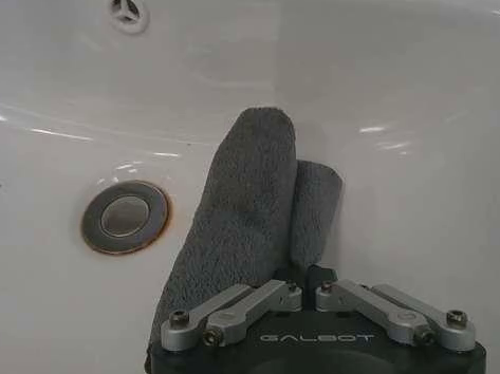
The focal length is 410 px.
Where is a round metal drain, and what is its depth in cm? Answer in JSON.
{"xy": [126, 217], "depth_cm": 28.4}
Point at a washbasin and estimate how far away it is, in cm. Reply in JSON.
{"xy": [448, 74], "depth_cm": 22.7}
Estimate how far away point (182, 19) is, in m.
0.25
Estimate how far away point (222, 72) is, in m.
0.27
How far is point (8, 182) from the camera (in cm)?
29.8
